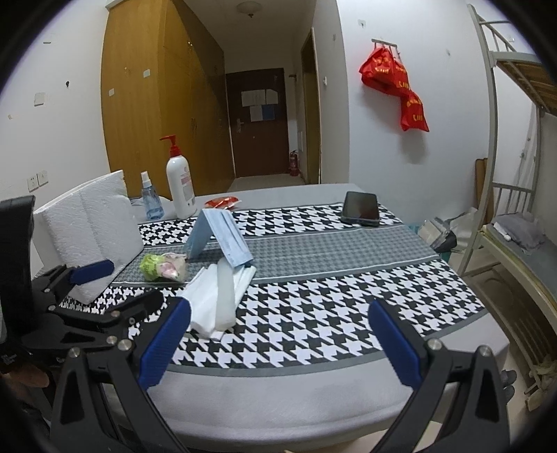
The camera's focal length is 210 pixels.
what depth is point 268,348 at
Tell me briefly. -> About 183 mm from the camera.
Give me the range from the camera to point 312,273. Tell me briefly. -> Somewhere near 276 mm.
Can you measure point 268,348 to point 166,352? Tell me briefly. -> Roughly 127 mm.
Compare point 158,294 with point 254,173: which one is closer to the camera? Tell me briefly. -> point 158,294
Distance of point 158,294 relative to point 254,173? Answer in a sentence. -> I get 3983 mm.
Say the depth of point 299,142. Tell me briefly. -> 3356 mm from the camera.
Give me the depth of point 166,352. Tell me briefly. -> Close to 75 mm.
